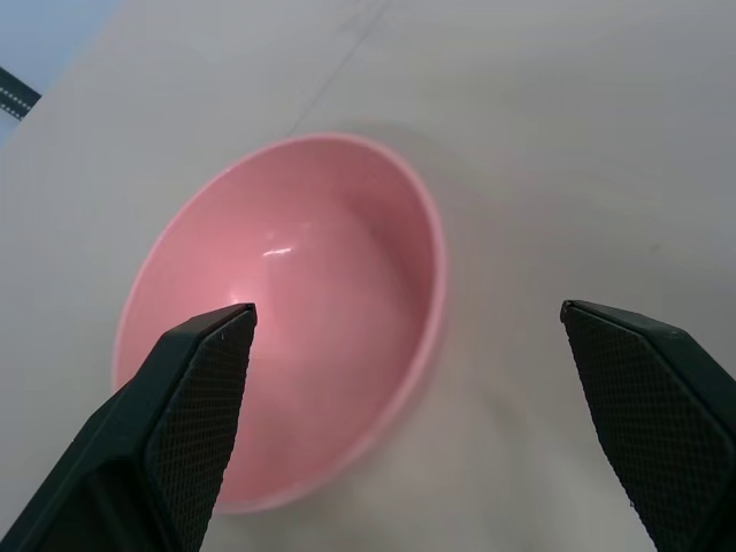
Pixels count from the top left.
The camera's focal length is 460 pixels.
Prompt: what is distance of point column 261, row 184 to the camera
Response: ~20.6cm

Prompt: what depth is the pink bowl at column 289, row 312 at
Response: ~20.6cm

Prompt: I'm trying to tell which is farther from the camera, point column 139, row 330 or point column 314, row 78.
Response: Point column 314, row 78

